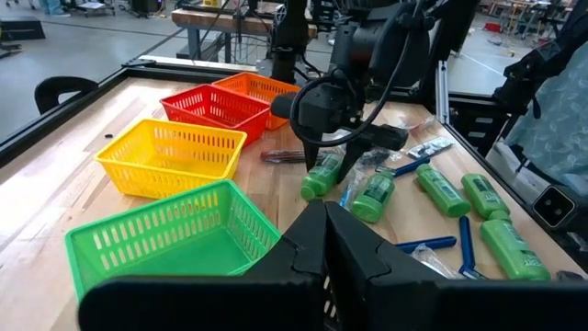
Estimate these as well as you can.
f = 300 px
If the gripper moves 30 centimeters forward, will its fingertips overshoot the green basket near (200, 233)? yes
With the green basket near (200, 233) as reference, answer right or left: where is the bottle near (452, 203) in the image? right
